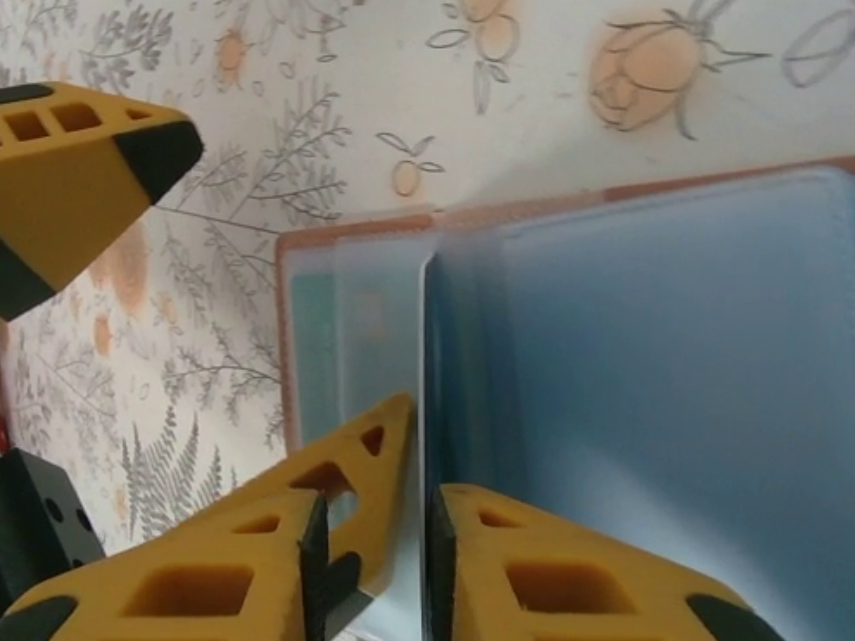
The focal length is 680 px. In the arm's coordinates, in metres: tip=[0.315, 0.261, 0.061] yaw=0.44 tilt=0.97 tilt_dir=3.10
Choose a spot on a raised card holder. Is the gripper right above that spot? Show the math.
Raised card holder: pixel (650, 379)
Spot straight below the gripper: (569, 456)
Offset right in the image ≈ 0.014 m
Offset up in the image ≈ 0.016 m
Image right, in the arm's axes = (cos(yaw), sin(yaw)) = (cos(0.44), sin(0.44)) = (0.905, 0.426)
Image up, in the arm's axes = (-sin(yaw), cos(yaw)) = (-0.426, 0.905)
Move = offset right × image right + offset up × image up = 0.014 × (0.905, 0.426) + 0.016 × (-0.426, 0.905) = (0.006, 0.020) m
Target = tip + move = (0.315, 0.261) + (0.006, 0.020) = (0.321, 0.281) m
Distance to move = √(0.006² + 0.020²) = 0.021 m
Lined up (within 0.02 m)? 0.021 ≥ 0.02, so no
